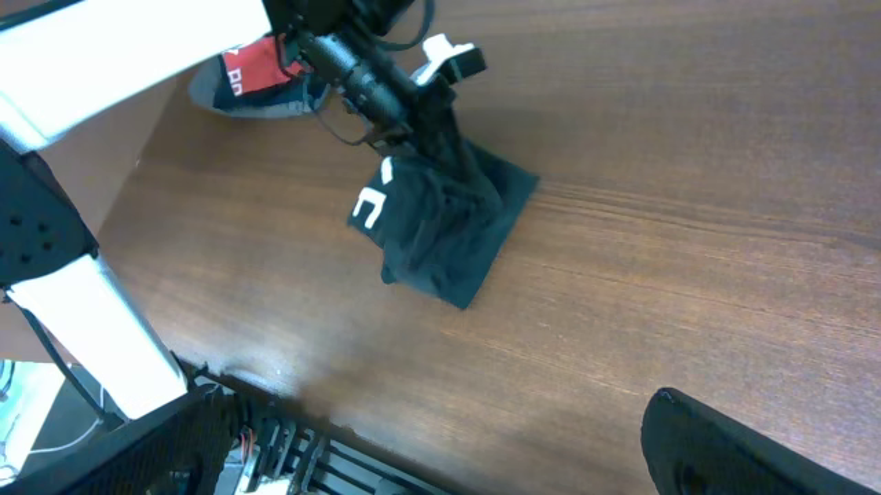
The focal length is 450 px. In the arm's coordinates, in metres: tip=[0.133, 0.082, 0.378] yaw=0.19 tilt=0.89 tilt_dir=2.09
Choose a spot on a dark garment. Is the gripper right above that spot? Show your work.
Dark garment: pixel (438, 233)
Where the gripper would land: (589, 429)
Error right in the picture ≈ -0.147 m
Error up in the picture ≈ 0.220 m
Picture right, in the arm's axes = (cos(yaw), sin(yaw)) = (cos(0.19), sin(0.19)) = (0.982, 0.189)
Picture up, in the arm's axes = (-sin(yaw), cos(yaw)) = (-0.189, 0.982)
Move = error right × picture right + error up × picture up = -0.147 × (0.982, 0.189) + 0.220 × (-0.189, 0.982) = (-0.186, 0.188) m
Goal = tip + move = (0.133, 0.082) + (-0.186, 0.188) = (-0.053, 0.270) m
Distance to move = √((-0.186)² + 0.188²) = 0.264 m
Lined up (within 0.02 m)? 0.264 ≥ 0.02, so no
